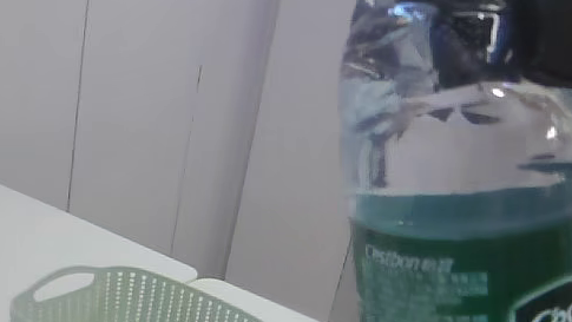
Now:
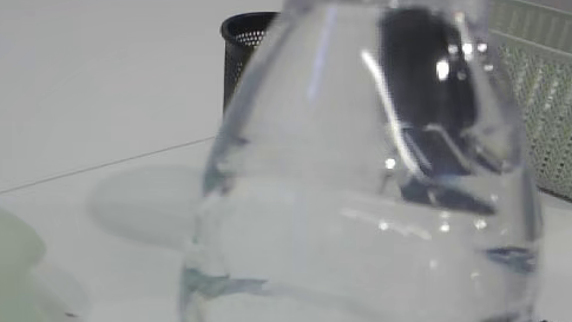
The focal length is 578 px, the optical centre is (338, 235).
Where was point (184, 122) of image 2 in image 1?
out of view
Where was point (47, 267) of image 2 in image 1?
out of view
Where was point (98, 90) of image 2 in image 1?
out of view
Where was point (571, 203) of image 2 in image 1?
out of view
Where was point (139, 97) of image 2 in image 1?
out of view
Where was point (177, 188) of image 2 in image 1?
out of view
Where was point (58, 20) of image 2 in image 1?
out of view
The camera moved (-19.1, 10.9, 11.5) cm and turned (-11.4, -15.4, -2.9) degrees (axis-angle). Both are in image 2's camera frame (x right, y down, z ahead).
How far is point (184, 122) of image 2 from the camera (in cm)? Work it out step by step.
In image 1: out of view, so can't triangulate
Depth by eye: about 41.0 cm
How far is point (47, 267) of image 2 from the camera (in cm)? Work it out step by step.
In image 1: out of view, so can't triangulate
Depth by eye: about 25.7 cm
